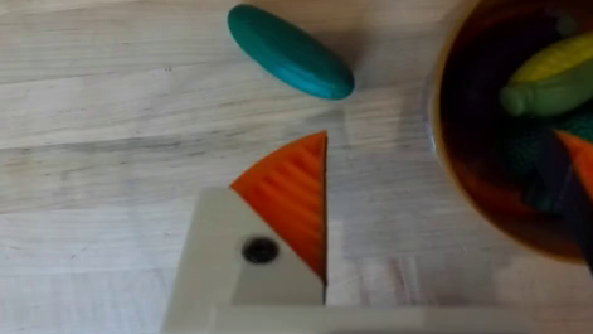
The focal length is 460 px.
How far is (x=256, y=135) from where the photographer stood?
292mm

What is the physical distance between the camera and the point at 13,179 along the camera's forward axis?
320 millimetres

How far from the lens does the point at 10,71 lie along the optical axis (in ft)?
1.04

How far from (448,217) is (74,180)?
9.58 inches

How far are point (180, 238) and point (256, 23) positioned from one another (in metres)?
0.15

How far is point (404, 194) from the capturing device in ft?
0.89

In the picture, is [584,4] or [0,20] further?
[0,20]

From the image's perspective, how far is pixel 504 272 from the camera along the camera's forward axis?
26.7 cm

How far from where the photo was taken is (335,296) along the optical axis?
283mm

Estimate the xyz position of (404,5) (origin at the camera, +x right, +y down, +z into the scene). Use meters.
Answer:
(0.066, -0.098, 0.272)

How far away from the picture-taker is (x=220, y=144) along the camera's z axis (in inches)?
11.68

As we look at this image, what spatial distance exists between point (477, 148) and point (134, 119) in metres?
0.21

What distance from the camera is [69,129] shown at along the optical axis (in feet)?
1.03

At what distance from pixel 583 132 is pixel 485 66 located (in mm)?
57

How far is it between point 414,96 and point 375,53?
0.117 feet

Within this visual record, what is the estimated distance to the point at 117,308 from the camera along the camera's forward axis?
0.31 metres

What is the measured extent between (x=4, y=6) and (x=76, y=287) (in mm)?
195

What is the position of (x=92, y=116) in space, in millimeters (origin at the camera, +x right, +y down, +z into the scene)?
(-135, -34, 310)

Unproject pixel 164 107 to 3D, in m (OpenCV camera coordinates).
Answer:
(-0.086, -0.039, 0.302)
